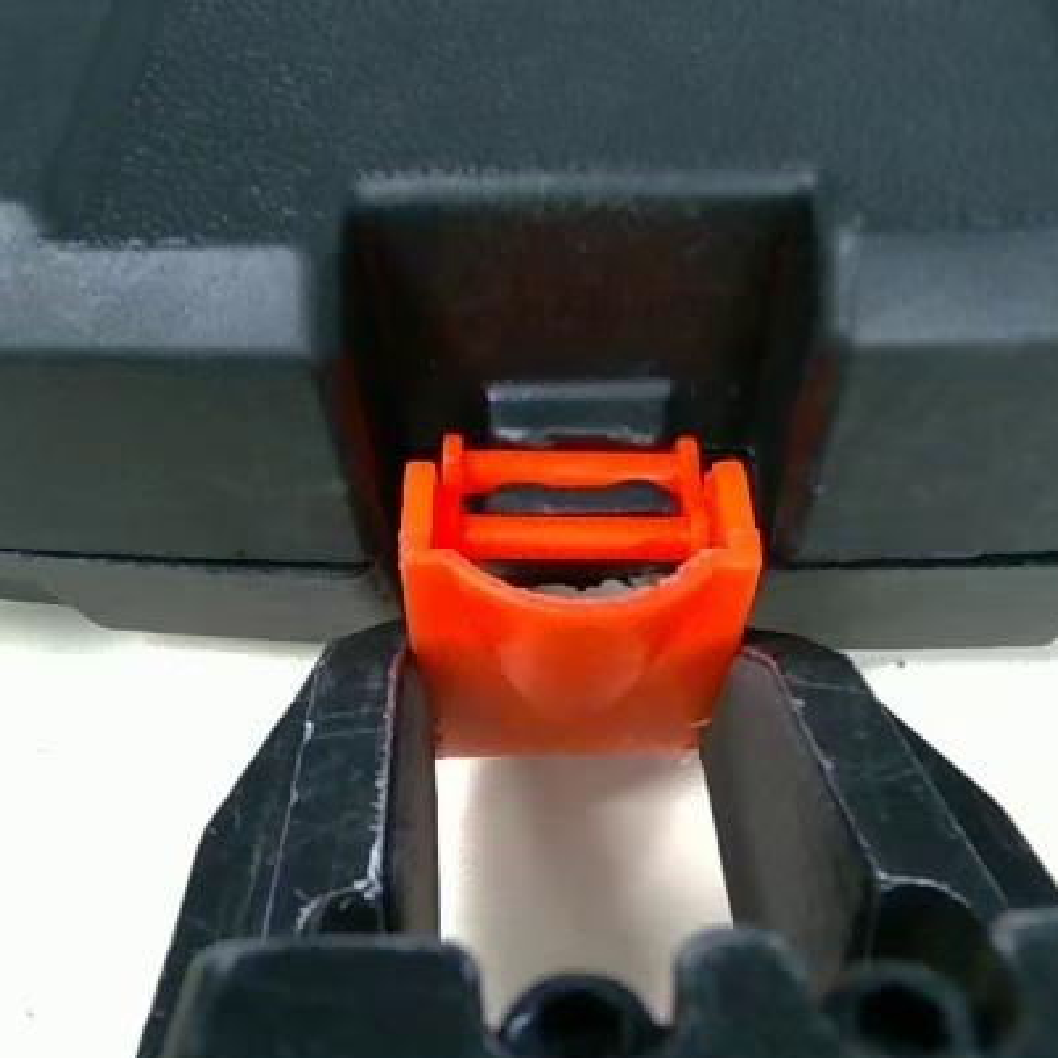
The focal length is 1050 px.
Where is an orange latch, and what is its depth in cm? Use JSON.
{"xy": [579, 605], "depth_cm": 8.7}
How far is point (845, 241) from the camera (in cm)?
6.9
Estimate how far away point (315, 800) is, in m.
0.07
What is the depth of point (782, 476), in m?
0.08
